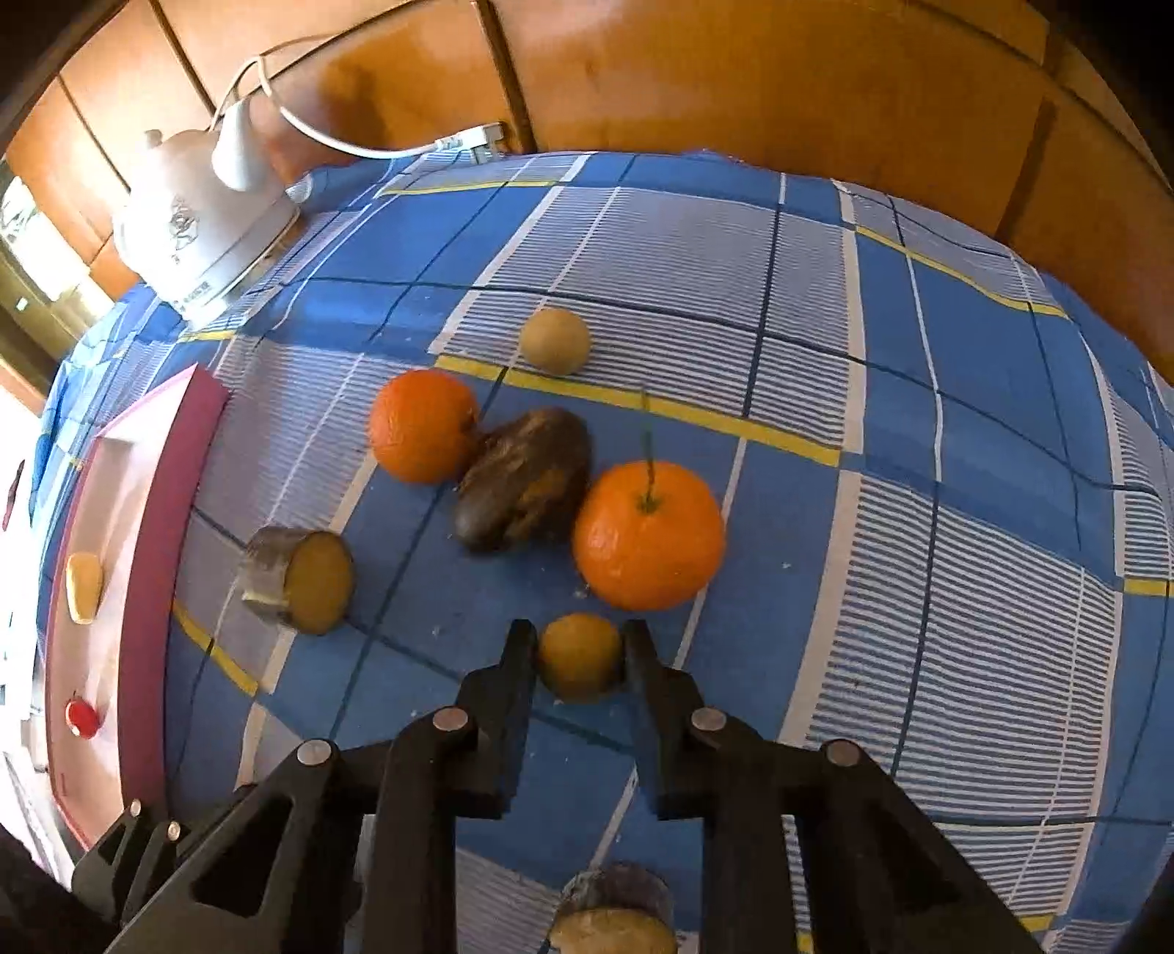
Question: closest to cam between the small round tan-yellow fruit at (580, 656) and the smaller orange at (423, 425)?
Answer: small round tan-yellow fruit

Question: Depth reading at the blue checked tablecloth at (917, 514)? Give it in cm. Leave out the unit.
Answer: 12.3

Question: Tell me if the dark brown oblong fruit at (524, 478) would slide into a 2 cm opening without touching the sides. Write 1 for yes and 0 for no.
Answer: 0

